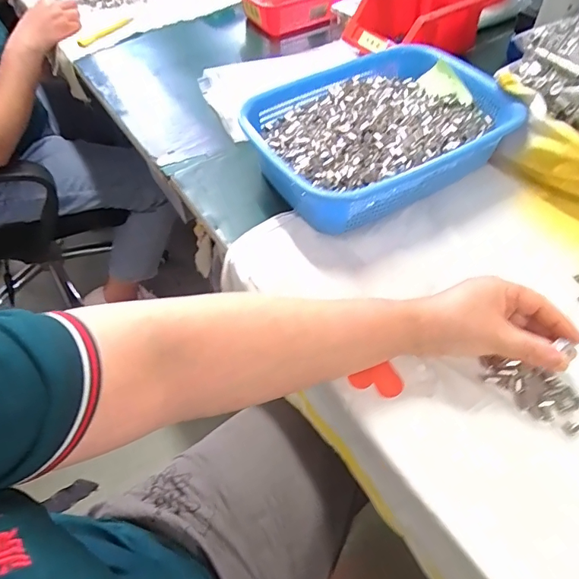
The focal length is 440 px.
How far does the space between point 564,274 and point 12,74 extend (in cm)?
92.6

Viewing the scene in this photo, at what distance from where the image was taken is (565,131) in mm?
437

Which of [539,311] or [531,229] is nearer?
[539,311]

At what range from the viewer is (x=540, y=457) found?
330 mm

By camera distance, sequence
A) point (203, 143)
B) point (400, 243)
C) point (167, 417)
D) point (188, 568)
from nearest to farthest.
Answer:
1. point (167, 417)
2. point (188, 568)
3. point (400, 243)
4. point (203, 143)

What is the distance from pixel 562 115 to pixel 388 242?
8.90 inches

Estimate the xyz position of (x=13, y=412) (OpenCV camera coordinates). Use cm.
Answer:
(-12.9, 5.7, 20.6)

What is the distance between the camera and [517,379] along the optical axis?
1.185 feet

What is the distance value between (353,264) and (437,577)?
0.926ft

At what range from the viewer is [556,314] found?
0.33 m

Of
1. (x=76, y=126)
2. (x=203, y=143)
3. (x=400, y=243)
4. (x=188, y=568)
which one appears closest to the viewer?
(x=188, y=568)

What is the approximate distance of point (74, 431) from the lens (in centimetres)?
24.3

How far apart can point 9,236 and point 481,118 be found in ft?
3.26

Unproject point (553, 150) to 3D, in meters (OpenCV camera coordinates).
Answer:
(0.269, -0.142, 0.451)

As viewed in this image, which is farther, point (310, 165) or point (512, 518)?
point (310, 165)

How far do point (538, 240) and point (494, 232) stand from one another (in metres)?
0.04

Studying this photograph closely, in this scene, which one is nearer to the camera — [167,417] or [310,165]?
[167,417]

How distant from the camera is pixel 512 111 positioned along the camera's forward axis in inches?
18.83

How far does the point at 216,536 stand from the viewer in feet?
1.37

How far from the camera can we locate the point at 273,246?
46.6cm

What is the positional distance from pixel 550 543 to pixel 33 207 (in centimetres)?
100.9

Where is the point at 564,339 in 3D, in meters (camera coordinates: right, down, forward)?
(0.202, 0.037, 0.325)

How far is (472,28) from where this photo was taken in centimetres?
65.3
